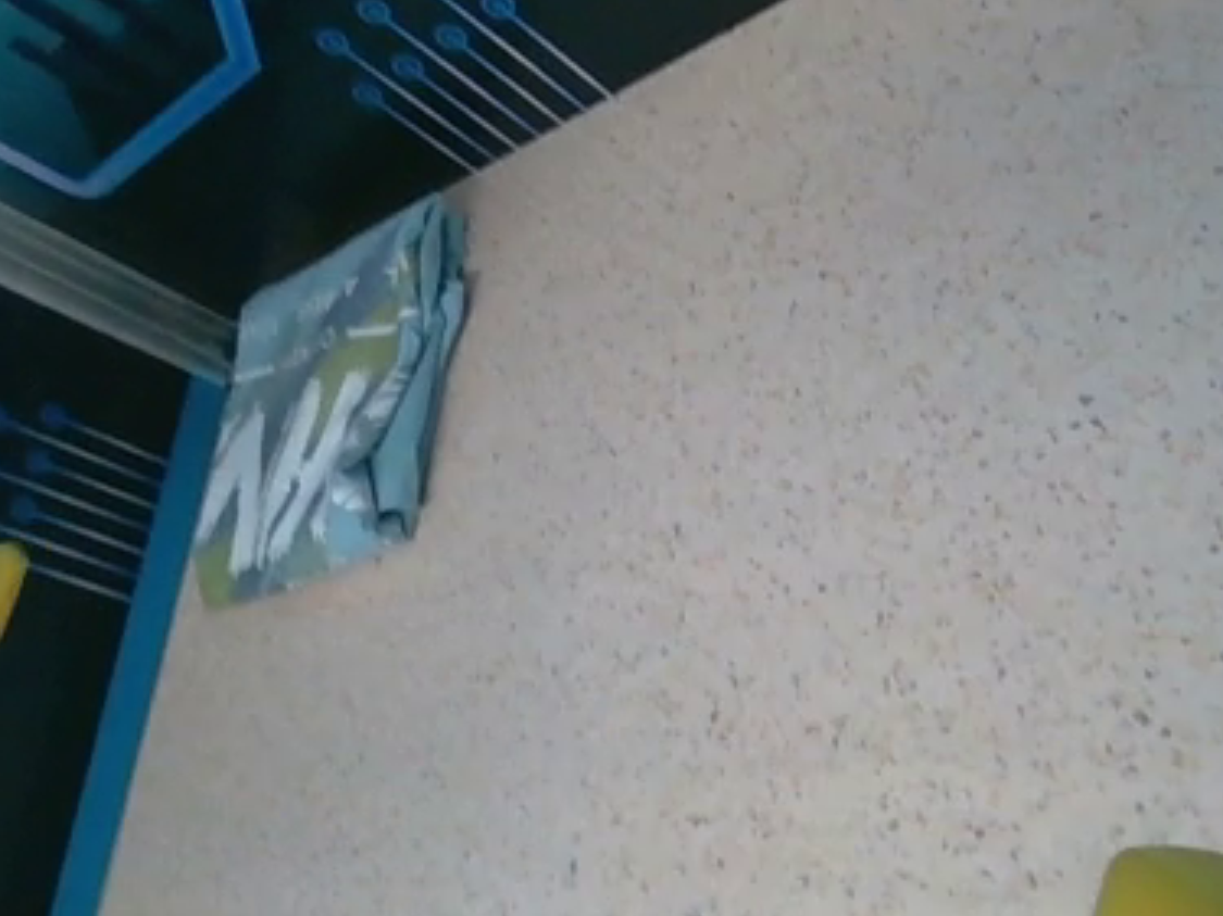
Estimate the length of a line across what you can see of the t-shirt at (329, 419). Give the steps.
Physical span: about 22.1 cm
Opposite edges: (293, 584), (372, 231)
Apparent span = sqrt((372 - 293)^2 + (584 - 231)^2) = 362 px
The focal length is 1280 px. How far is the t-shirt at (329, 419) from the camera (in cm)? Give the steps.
Distance = focal length * physical span / apparent span = 1280 * 22.1 / 362 = 78.1 cm
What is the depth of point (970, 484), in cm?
43.2
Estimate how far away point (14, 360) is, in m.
0.916
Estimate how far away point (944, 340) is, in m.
0.463
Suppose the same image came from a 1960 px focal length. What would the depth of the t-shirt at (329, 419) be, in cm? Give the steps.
Distance = focal length * physical span / apparent span = 1960 * 22.1 / 362 = 119.7 cm
